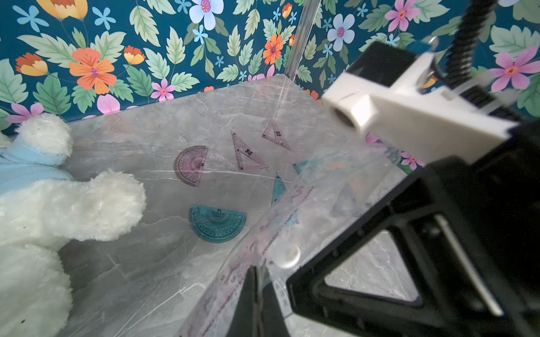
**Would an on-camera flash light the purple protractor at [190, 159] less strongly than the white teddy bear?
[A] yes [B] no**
A

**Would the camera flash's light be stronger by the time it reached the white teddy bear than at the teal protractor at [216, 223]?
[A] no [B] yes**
B

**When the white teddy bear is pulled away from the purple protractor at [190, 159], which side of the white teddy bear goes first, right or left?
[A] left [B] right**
A

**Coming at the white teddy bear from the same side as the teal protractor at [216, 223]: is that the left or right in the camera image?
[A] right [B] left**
A

